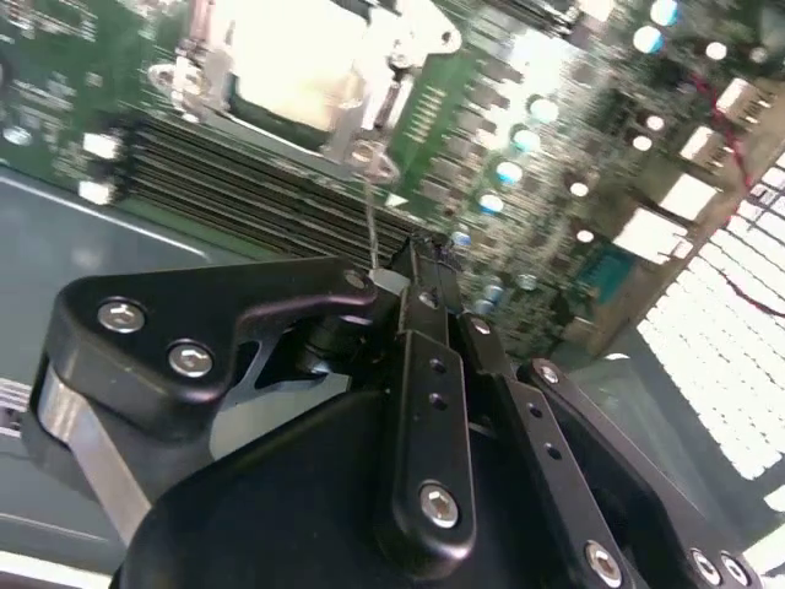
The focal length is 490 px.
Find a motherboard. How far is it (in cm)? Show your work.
Position in the image: (579, 140)
Edge pixels: (37, 179), (750, 179)
Size in the image = 750 - 37 = 713 px
Real size ≈ 28.4 cm
Depth = focal length × real size / size in the image = 490 × 28.4 / 713 = 19.5 cm
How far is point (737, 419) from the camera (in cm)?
14.5
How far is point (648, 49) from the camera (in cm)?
17.1
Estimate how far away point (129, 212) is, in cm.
21.5
